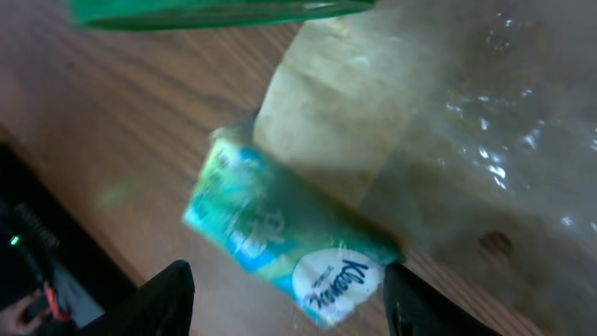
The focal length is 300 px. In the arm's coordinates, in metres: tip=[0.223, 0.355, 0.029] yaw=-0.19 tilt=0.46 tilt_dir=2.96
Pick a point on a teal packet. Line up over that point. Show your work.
Teal packet: at (301, 242)
Going straight down, the gripper lands at: (309, 257)
Offset right in the picture ≈ -0.005 m
Offset up in the picture ≈ 0.004 m
Picture right, in the arm's axes = (cos(yaw), sin(yaw)) = (cos(-0.19), sin(-0.19)) = (0.982, -0.189)
Picture up, in the arm's axes = (-sin(yaw), cos(yaw)) = (0.189, 0.982)
Move = offset right · picture right + offset up · picture up = -0.005 · (0.982, -0.189) + 0.004 · (0.189, 0.982) = (-0.004, 0.005) m
Target = tip + move = (0.223, 0.355) + (-0.004, 0.005) = (0.219, 0.360) m
Length of the move = √((-0.004)² + 0.005²) = 0.006 m
Lined up before the move (within 0.02 m)? 0.006 < 0.02, so yes
